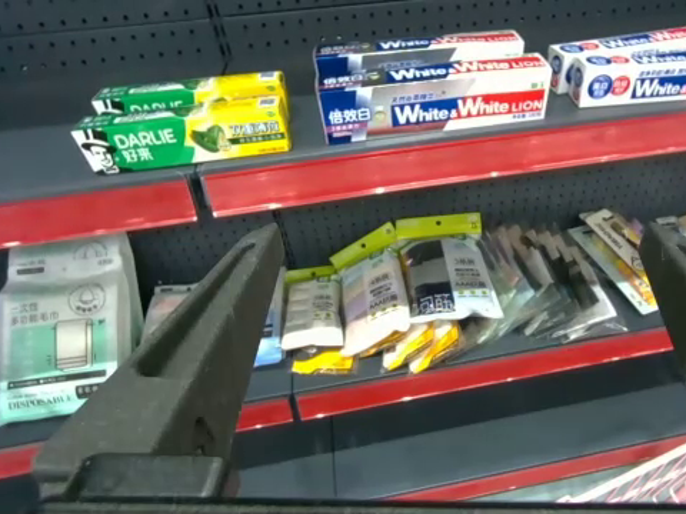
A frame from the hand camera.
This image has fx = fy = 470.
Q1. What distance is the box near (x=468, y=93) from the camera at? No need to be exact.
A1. Around 46 centimeters.

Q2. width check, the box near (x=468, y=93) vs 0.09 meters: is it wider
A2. No.

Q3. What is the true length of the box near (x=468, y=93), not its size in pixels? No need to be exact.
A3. Around 23 centimeters.

